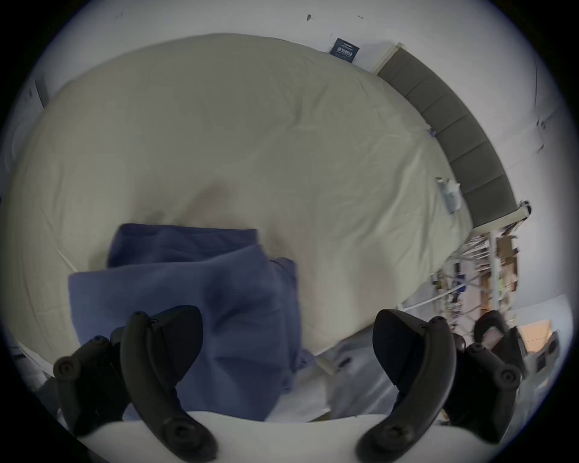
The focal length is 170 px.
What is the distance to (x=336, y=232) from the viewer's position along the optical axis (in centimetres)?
21.1

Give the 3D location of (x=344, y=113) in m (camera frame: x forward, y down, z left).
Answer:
(0.309, -0.265, -0.122)

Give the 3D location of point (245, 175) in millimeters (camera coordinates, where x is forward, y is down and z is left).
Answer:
(185, -64, 50)

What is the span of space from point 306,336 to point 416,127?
800mm

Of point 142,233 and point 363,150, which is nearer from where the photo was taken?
point 142,233

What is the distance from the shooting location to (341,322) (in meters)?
0.186

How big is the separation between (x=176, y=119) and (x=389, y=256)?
14.89 inches

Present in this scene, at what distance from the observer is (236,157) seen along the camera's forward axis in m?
0.186

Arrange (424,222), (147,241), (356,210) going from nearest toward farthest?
(147,241), (356,210), (424,222)

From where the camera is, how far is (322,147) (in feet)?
0.802

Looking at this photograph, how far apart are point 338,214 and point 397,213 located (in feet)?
0.477

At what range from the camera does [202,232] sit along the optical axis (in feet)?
0.491

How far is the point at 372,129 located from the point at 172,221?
0.437m

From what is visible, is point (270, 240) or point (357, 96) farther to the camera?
point (357, 96)

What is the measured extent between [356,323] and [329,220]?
141 mm

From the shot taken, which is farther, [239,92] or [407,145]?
[407,145]

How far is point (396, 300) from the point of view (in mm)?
226

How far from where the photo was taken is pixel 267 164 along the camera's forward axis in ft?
0.654

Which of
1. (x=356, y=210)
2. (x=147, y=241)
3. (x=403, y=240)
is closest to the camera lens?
(x=147, y=241)

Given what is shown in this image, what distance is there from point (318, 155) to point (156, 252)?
0.782 feet

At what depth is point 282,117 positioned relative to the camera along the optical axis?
0.768ft

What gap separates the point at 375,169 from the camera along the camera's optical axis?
0.284 metres

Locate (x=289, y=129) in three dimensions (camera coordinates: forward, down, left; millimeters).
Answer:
(231, -157, 0)
